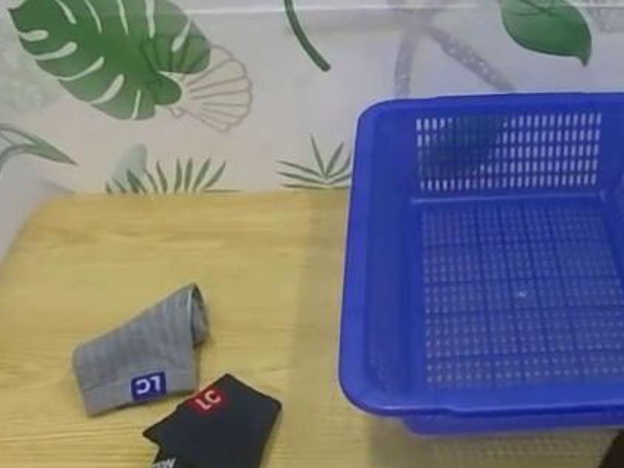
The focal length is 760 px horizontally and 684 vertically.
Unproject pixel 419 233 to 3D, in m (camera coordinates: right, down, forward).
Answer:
(0.099, -0.001, 0.694)

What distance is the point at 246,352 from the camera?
2.037 feet

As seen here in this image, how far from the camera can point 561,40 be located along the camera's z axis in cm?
61.9

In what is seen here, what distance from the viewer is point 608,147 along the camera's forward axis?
659 mm

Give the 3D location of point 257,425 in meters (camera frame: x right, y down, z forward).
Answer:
(-0.034, 0.145, 0.547)

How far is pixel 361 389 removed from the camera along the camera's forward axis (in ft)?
1.499

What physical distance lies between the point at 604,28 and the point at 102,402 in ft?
1.666

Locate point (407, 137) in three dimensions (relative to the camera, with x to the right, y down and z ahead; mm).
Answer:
(87, -98, 690)

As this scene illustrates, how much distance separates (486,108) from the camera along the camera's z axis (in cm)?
66.9

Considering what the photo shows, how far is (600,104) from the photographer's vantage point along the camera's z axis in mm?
641

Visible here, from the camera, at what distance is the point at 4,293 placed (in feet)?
2.354

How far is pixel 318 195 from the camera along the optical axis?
2.484 ft

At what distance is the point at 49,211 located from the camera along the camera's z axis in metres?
0.798
